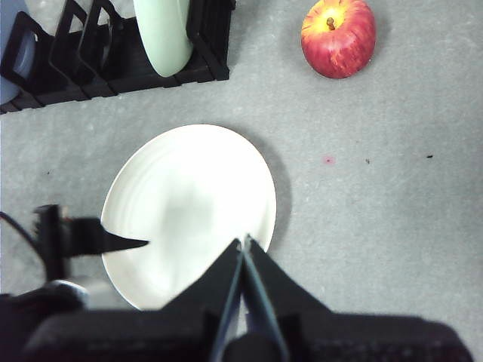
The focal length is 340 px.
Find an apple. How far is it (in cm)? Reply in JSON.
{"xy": [339, 36], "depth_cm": 31.2}
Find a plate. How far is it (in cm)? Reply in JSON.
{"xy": [189, 204], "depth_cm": 38.0}
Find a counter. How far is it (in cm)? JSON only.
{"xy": [377, 227], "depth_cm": 30.8}
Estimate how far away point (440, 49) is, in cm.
33.9
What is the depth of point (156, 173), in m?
0.408
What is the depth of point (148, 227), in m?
0.389
